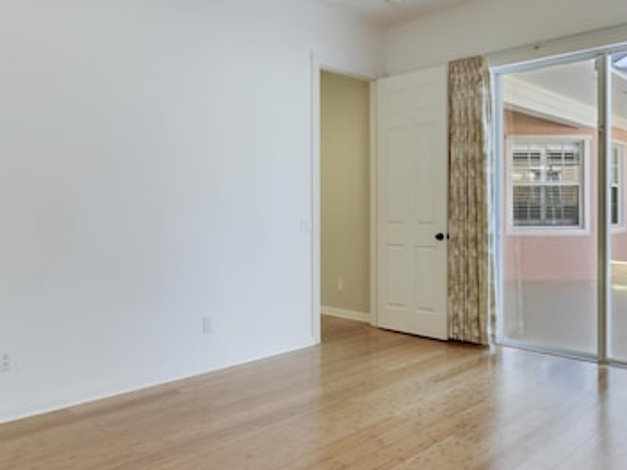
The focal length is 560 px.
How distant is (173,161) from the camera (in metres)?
4.15

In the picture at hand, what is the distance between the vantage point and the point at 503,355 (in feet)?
15.1

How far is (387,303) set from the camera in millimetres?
5672

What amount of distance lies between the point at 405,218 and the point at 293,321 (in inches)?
60.3

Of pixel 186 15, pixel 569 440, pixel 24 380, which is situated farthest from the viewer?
pixel 186 15

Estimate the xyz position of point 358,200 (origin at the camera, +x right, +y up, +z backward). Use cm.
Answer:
(51, 37, -615)

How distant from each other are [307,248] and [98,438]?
2.51 meters

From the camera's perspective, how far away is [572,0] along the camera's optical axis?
4.37m

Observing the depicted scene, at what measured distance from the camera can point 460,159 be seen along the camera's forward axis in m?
5.01

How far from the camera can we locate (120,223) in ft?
12.7

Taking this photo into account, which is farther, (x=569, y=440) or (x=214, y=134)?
(x=214, y=134)

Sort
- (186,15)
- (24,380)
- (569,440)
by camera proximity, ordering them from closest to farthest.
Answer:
(569,440) → (24,380) → (186,15)

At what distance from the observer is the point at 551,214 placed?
4788 millimetres

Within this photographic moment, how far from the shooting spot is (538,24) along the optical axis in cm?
457

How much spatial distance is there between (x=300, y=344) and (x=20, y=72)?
2.91 meters

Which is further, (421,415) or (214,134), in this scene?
(214,134)

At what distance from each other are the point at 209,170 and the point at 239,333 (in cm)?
132

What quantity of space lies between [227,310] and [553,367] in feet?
8.46

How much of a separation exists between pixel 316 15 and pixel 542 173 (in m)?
2.45

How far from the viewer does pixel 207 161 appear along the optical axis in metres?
4.36

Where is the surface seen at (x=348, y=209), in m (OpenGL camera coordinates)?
(0.40, 0.28, -6.27)

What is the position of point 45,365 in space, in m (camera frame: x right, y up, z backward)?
(-1.64, -0.81, -3.51)

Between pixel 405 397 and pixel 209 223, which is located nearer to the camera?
pixel 405 397
